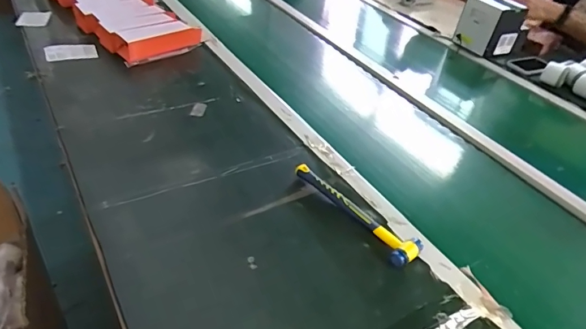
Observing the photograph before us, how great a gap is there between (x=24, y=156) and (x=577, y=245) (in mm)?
1960

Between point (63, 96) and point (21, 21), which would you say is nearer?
point (63, 96)

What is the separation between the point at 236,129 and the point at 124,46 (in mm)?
381

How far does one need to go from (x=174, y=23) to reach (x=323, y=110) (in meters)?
0.439

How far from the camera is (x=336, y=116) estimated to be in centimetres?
102.9

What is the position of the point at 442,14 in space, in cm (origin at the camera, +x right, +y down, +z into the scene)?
(57.5, -57.5, 162.6)

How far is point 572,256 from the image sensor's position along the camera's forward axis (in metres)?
0.724

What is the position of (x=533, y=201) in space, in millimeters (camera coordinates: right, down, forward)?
(460, 71, 810)

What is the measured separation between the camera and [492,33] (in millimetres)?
1210

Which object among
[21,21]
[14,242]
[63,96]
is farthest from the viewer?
[21,21]

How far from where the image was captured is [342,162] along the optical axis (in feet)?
2.612

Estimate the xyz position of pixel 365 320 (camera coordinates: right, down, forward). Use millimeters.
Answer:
(94, 202, 548)

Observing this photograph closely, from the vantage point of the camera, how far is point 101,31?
1064 mm

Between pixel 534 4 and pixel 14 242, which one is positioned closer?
pixel 14 242

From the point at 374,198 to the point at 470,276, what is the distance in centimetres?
20.2

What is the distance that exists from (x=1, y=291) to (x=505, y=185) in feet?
3.310

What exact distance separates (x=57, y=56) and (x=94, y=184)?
40.7 cm

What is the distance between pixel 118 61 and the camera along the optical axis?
103.0 cm

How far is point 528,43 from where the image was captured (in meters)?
1.310

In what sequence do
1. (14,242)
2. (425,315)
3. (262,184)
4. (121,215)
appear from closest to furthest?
(425,315), (121,215), (262,184), (14,242)

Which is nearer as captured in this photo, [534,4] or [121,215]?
[121,215]

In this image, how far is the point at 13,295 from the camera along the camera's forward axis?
84.6 cm

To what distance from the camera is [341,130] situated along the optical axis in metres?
1.005
